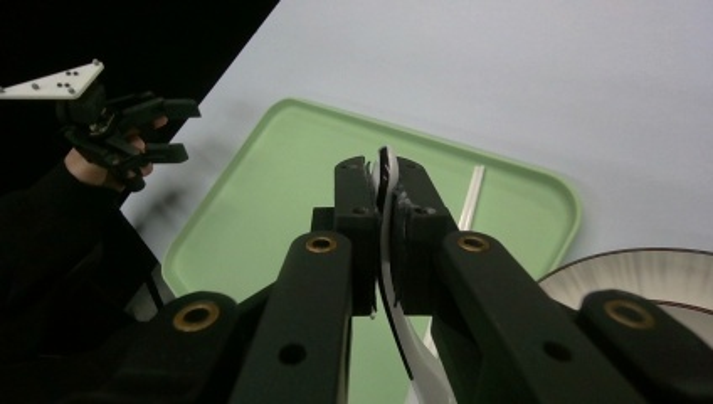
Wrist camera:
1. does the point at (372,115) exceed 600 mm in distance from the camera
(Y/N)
N
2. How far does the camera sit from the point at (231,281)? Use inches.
15.0
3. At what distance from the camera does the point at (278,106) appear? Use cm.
47.1
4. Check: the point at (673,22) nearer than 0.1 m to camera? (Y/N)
N
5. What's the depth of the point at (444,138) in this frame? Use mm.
313
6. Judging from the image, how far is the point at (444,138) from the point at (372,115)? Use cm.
10.3
